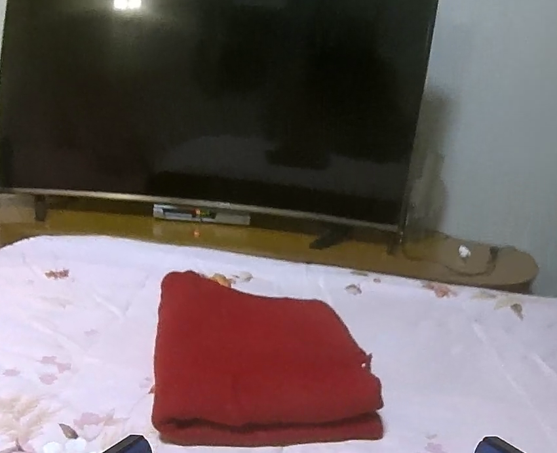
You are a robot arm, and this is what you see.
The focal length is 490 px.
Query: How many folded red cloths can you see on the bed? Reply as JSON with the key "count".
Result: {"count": 1}
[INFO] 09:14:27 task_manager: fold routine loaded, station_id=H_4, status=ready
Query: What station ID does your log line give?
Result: The station ID in the log line is H_4.
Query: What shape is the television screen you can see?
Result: The television screen is rectangular.
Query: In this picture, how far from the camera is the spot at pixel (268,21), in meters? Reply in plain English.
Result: The distance between the lens and the spot at pixel (268,21) is 1.18 m.
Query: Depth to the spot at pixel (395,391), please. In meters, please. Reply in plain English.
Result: The spot at pixel (395,391) sits 0.52 m from the camera.
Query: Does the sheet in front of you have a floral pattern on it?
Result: Yes, it does.
